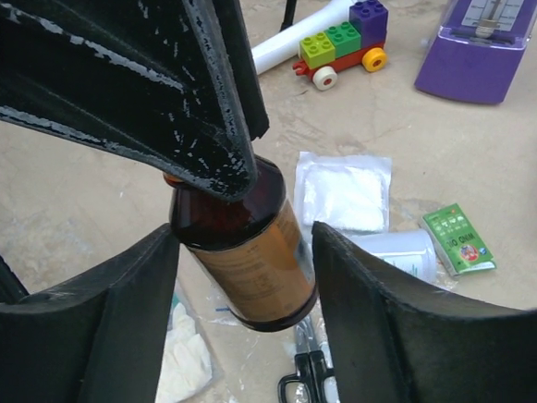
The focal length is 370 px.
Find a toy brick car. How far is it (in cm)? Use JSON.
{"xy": [353, 42], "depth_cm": 41.1}
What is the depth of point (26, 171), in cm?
46.5
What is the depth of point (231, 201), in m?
0.11
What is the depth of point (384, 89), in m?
0.43
